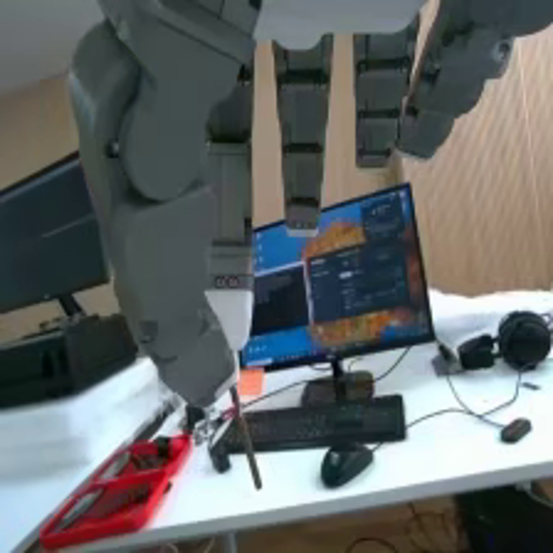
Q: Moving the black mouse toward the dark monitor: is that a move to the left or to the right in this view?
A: Left
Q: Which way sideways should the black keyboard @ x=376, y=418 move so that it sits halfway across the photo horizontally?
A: Left
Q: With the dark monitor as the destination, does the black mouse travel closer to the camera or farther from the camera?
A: Farther
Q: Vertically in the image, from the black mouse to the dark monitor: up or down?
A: Up
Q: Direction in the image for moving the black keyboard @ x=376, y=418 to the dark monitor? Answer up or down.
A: Up
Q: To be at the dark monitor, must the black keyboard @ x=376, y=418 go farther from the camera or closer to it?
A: Farther
